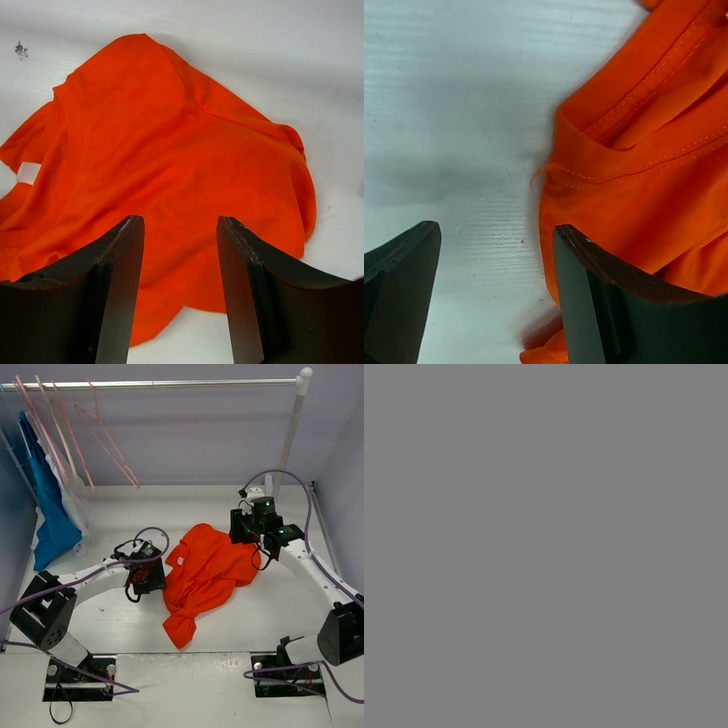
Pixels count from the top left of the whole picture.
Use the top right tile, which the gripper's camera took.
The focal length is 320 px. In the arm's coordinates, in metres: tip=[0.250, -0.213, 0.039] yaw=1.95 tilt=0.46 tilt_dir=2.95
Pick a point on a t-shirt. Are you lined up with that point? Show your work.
T-shirt: at (658, 146)
Going straight down, the gripper lands at: (484, 202)
Error right in the picture ≈ 0.089 m
Error up in the picture ≈ 0.029 m
Picture right, in the arm's axes = (cos(yaw), sin(yaw)) = (cos(1.95), sin(1.95)) = (-0.370, 0.929)
Picture up, in the arm's axes = (-sin(yaw), cos(yaw)) = (-0.929, -0.370)
Move = error right * picture right + error up * picture up = 0.089 * (-0.370, 0.929) + 0.029 * (-0.929, -0.370) = (-0.060, 0.072) m
Goal = tip + move = (0.250, -0.213) + (-0.060, 0.072) = (0.190, -0.141) m
Length of the move = sqrt((-0.060)^2 + 0.072^2) = 0.094 m
Lined up (within 0.02 m)? 0.094 >= 0.02, so no
